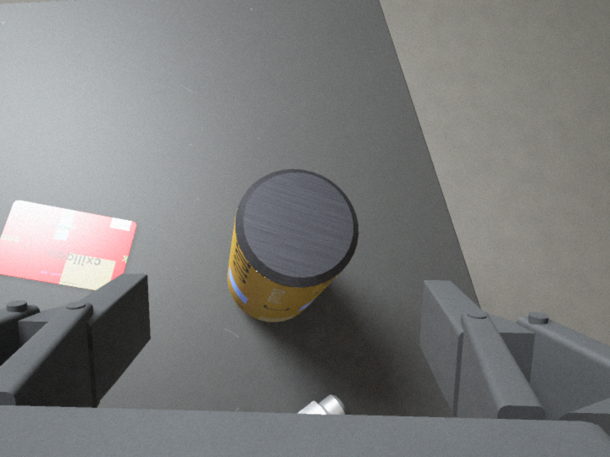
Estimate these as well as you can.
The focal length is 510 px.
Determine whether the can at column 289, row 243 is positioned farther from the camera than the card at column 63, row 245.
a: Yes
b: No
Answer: b: No
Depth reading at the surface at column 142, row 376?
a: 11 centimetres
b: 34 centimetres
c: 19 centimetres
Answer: b: 34 centimetres
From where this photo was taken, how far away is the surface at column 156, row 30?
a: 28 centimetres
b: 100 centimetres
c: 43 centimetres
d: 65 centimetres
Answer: c: 43 centimetres
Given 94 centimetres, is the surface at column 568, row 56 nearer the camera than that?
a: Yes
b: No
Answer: b: No
